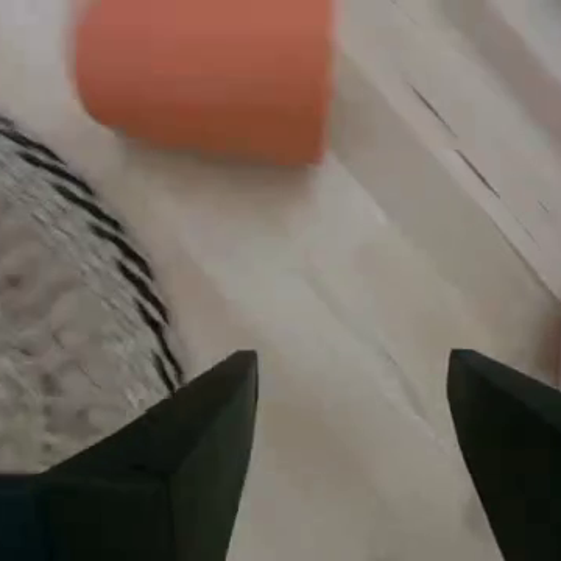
In the photo, does the cup located at (x=204, y=77) need to be moved right or left to come in line with the stationary gripper? -> Right.
Would advancing the gripper 5 cm along its pointing direction leave the fingertips short of the point level with the cup located at (x=204, y=77)? Return a boolean. -> True
